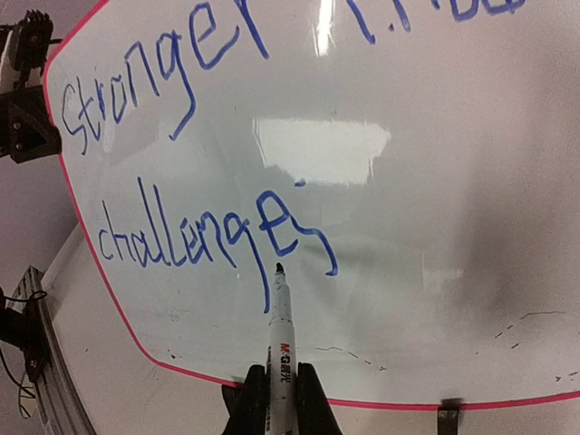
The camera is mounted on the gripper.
[INFO] which nearer the point at <83, 219> vs the point at <392, 194>: the point at <392, 194>
[INFO] the point at <46, 268> farther than the point at <452, 118> by: 0.470 m
[INFO] depth at the point at <88, 398>: 0.308 m
[INFO] more distant of the point at <79, 391> / the point at <156, 221>: the point at <79, 391>
